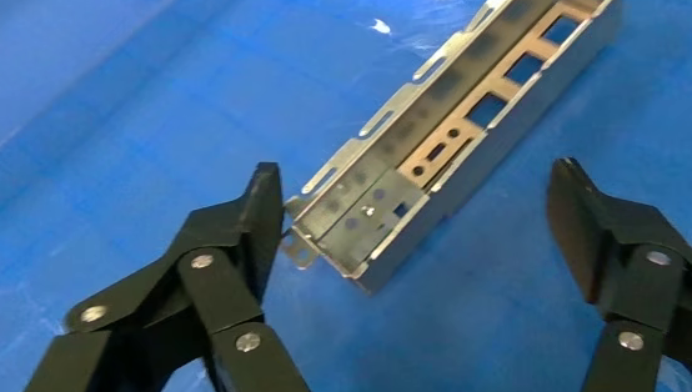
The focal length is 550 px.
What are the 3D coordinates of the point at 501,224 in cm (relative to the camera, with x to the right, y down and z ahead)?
(5.0, 0.9, 17.1)

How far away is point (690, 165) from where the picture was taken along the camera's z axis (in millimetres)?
158

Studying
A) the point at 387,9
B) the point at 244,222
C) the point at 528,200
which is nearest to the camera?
the point at 244,222

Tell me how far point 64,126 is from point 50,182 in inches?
1.24

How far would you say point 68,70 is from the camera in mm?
274

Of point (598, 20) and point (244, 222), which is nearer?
point (244, 222)

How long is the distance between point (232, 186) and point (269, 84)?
0.164 ft

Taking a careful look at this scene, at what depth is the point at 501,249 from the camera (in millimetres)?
167

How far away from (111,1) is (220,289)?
0.718 feet

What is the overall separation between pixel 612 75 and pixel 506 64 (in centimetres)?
3.7

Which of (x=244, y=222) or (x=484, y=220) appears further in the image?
(x=484, y=220)

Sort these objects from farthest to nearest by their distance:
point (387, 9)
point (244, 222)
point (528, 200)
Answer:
point (387, 9), point (528, 200), point (244, 222)

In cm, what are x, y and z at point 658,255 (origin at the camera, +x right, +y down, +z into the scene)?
(6.5, 1.2, 10.9)

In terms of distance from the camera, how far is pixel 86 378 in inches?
3.53

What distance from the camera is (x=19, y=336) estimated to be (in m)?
0.212

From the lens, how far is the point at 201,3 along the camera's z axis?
0.277 metres

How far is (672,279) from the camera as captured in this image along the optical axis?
10.1 centimetres

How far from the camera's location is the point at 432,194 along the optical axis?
0.167m

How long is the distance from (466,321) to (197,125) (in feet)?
0.463

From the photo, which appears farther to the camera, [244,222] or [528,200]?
[528,200]

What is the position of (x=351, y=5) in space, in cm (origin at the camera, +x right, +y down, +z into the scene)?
(0.3, -8.6, 24.1)

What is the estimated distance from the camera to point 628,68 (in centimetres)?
18.0

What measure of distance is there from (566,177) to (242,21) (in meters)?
0.177
